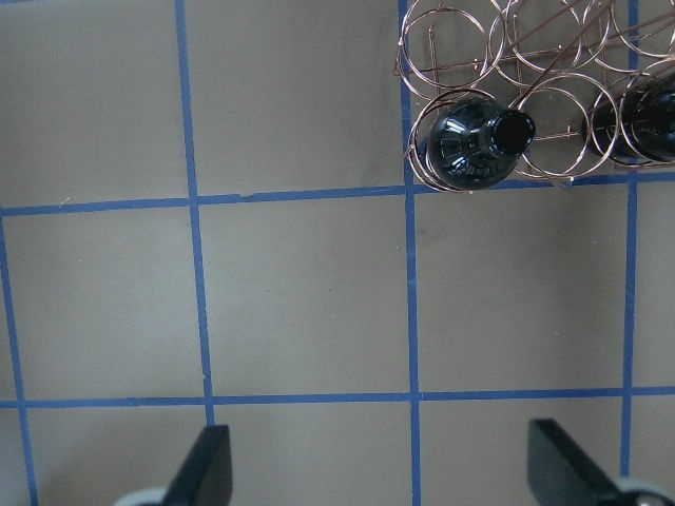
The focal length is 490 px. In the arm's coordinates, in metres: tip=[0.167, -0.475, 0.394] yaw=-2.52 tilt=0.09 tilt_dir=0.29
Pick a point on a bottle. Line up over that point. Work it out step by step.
Bottle: pixel (475, 144)
Spot straight below the gripper: (379, 281)
Error right in the image ≈ 0.069 m
Error up in the image ≈ 0.123 m
Image right, in the arm's axes = (cos(yaw), sin(yaw)) = (cos(-2.52), sin(-2.52)) = (-0.813, -0.582)
Image up, in the arm's axes = (-sin(yaw), cos(yaw)) = (0.582, -0.813)
Move = error right × image right + error up × image up = 0.069 × (-0.813, -0.582) + 0.123 × (0.582, -0.813) = (0.015, -0.140) m
Goal = tip + move = (0.167, -0.475) + (0.015, -0.140) = (0.182, -0.615) m
Distance to move = √(0.015² + (-0.140)²) = 0.141 m
Lined up before the move (within 0.02 m)? 0.141 ≥ 0.02, so no
